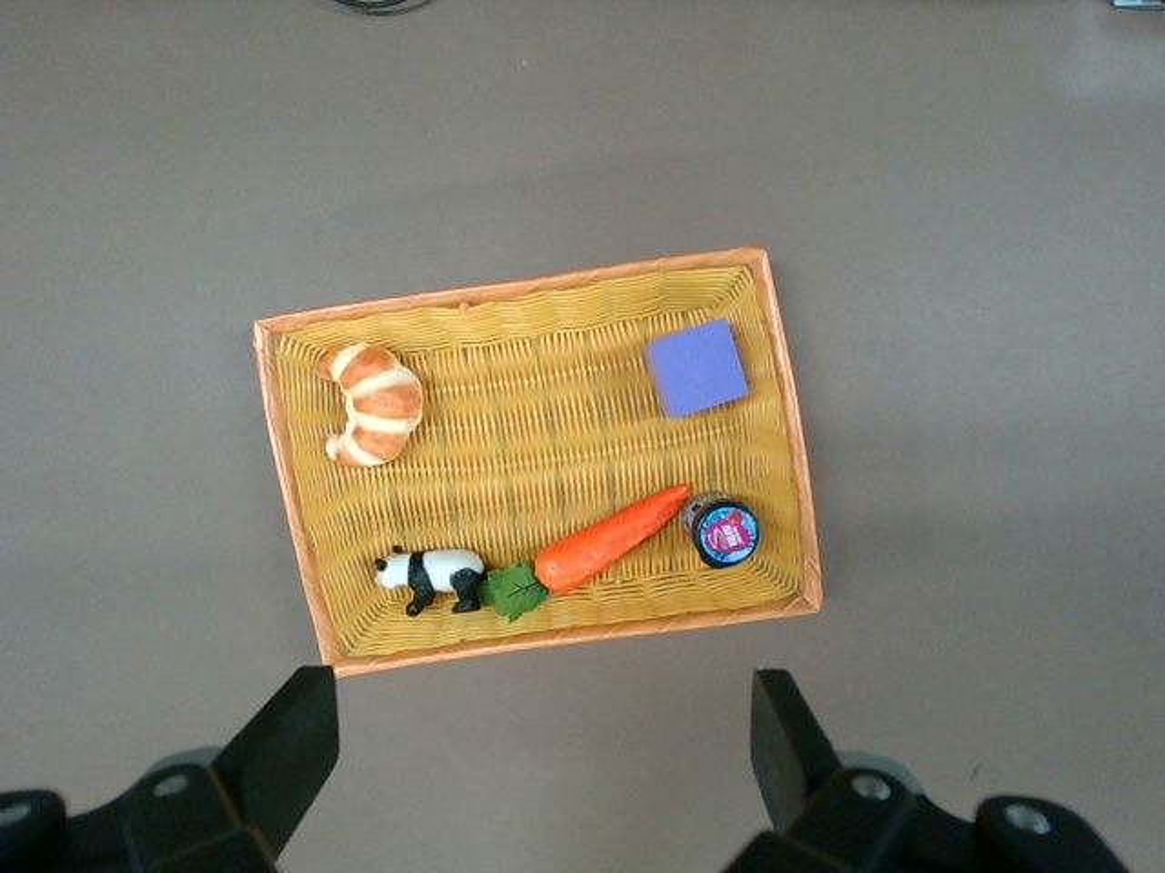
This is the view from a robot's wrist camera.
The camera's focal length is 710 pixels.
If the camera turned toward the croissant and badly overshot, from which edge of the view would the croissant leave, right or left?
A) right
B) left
A

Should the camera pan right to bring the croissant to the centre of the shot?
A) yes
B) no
B

